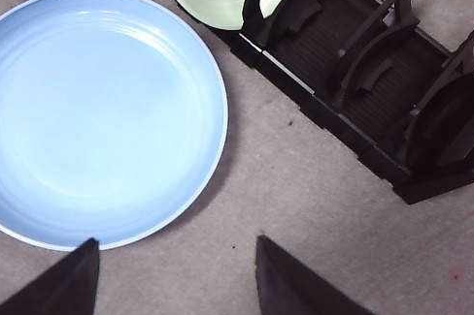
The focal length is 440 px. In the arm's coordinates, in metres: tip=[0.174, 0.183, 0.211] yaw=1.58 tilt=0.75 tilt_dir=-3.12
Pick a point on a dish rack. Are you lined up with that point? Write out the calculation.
Dish rack: pixel (386, 73)
Where the gripper would land if lowered vertically: (178, 292)
Offset right in the picture: about 0.164 m
Offset up in the picture: about 0.167 m
Picture right, in the arm's axes = (cos(yaw), sin(yaw)) = (cos(1.58), sin(1.58)) = (-0.009, 1.000)
Picture up, in the arm's axes = (-sin(yaw), cos(yaw)) = (-1.000, -0.009)
Move = offset right * picture right + offset up * picture up = 0.164 * (-0.009, 1.000) + 0.167 * (-1.000, -0.009) = (-0.168, 0.162) m
Target = tip + move = (0.174, 0.183) + (-0.168, 0.162) = (0.006, 0.345) m
Distance to move = sqrt((-0.168)^2 + 0.162^2) = 0.233 m
Lined up (within 0.02 m)? 0.233 >= 0.02, so no
